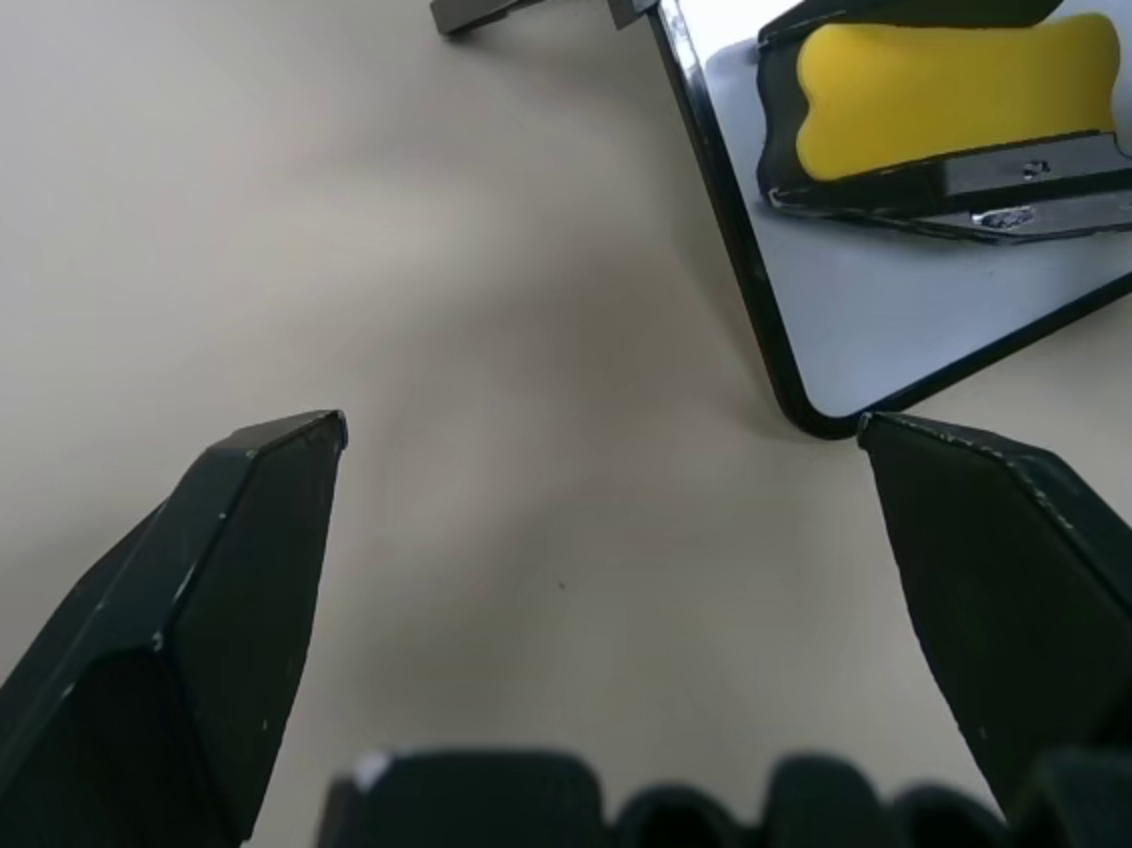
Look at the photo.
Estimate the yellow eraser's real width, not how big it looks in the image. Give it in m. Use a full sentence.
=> The width across the yellow eraser works out to 0.020 metres.
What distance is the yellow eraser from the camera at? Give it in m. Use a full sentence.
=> The range from the camera to the yellow eraser is 0.130 metres.
